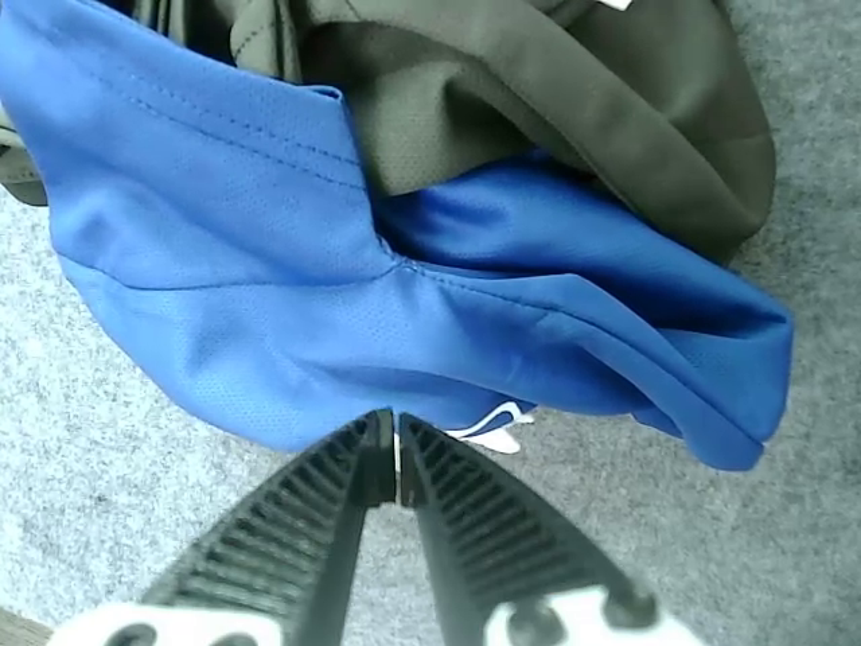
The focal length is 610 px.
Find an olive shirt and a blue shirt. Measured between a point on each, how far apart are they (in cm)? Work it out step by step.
Olive shirt: pixel (564, 96), depth ≈ 14.6 cm
Blue shirt: pixel (269, 269), depth ≈ 16.3 cm
Offset in the image plane ≈ 8.5 cm
Depth offset = 16.3 - 14.6 = 1.7 cm
Distance = sqrt(offset in the image plane^2 + depth offset^2) = sqrt(8.5^2 + 1.7^2) = 8.7 cm
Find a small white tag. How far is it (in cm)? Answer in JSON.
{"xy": [490, 429], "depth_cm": 18.6}
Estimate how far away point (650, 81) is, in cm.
17.5
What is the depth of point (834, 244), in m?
0.22
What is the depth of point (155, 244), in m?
0.18
